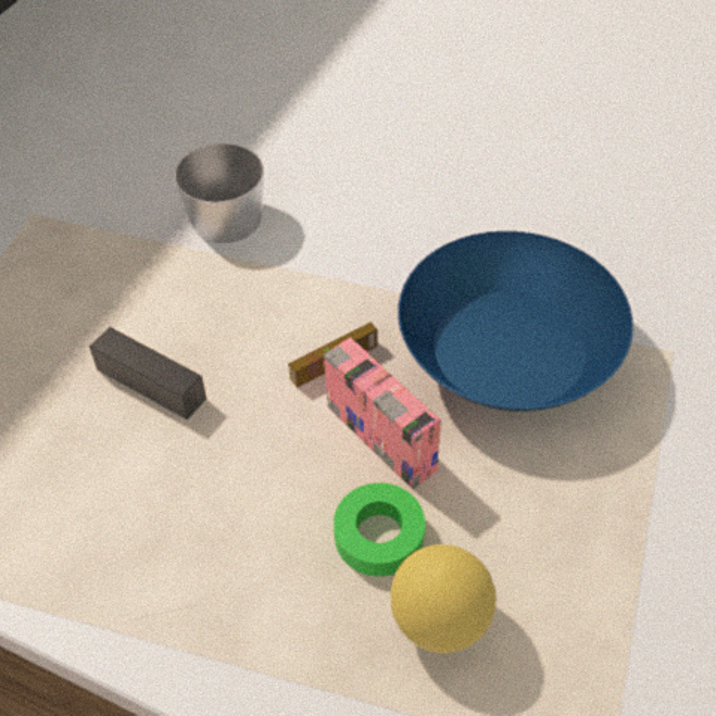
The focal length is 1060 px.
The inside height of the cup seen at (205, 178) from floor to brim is 2.0 in.
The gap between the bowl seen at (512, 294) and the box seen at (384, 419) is 1.1 in.
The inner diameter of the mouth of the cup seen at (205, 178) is 2.8 in.
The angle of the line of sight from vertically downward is 39°.
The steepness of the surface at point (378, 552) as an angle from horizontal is 0°.
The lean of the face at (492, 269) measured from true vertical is 38°.
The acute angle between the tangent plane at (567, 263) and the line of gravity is 32°.
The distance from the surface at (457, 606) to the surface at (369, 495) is 4.8 in.
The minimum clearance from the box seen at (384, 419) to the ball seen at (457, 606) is 2.7 in.
